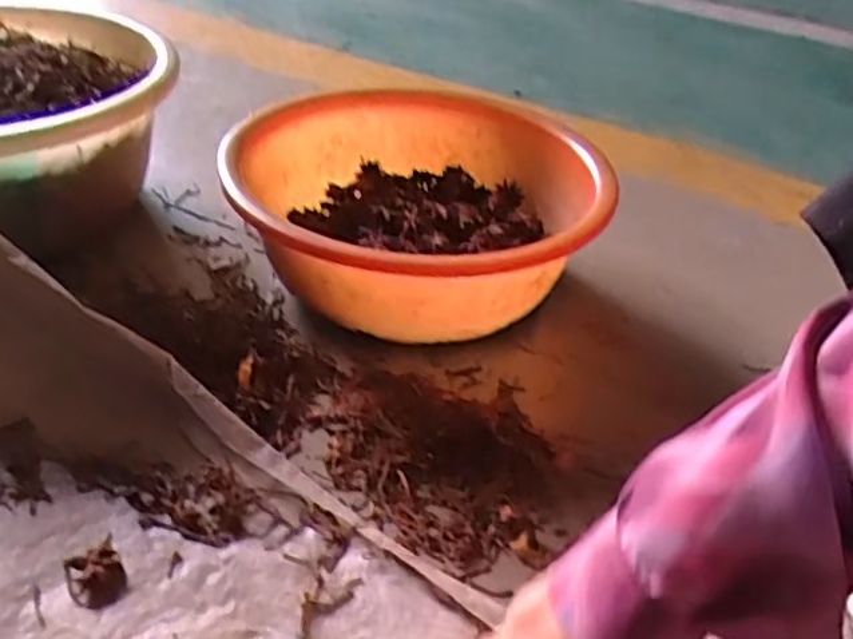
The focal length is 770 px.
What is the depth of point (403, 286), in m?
0.648
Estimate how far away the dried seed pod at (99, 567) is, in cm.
44.0
